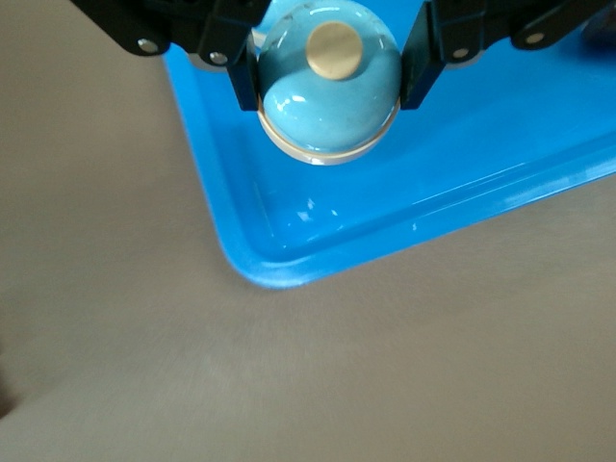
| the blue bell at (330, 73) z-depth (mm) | 128 |
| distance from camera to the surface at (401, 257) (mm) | 228 |
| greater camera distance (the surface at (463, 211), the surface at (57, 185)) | surface at (57, 185) |
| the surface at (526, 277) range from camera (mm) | 217 |
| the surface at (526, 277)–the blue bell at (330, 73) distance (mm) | 171 |
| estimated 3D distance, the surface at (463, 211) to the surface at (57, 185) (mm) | 272 |
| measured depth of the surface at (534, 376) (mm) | 210 |
